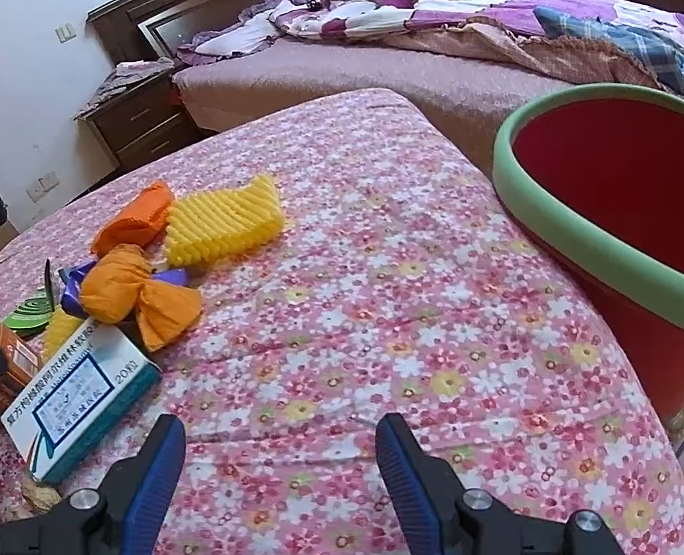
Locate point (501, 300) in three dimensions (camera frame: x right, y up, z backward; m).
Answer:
(0.073, -0.009, -0.175)

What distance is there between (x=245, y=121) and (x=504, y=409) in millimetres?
1407

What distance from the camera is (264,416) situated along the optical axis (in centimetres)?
16.2

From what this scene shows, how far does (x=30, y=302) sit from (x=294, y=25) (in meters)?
1.689

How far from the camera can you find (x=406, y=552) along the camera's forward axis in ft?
0.362

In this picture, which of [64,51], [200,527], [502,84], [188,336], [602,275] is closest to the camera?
[200,527]

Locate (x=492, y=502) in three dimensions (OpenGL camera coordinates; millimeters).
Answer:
(35, -47, -74)

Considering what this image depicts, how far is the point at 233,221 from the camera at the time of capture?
24.7cm

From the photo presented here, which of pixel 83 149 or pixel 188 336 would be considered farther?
pixel 83 149

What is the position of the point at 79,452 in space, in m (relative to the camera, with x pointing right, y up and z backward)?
(-0.127, -0.085, -0.154)

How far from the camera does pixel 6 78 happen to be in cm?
127.7

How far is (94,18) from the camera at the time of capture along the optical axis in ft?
4.719

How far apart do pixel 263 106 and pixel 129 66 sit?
3.100ft

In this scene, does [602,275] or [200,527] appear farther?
[602,275]

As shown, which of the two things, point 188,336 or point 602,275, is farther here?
point 188,336

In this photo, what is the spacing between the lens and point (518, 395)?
0.142m

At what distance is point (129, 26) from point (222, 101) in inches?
36.05

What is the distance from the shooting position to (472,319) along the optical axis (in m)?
0.172

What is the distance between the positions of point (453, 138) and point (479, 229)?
22.63 inches

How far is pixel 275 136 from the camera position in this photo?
1.264 ft

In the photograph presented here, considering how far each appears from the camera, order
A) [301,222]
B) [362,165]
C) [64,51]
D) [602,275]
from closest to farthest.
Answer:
[602,275] → [301,222] → [362,165] → [64,51]

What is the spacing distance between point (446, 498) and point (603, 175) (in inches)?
13.66

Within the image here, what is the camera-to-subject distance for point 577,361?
0.142m
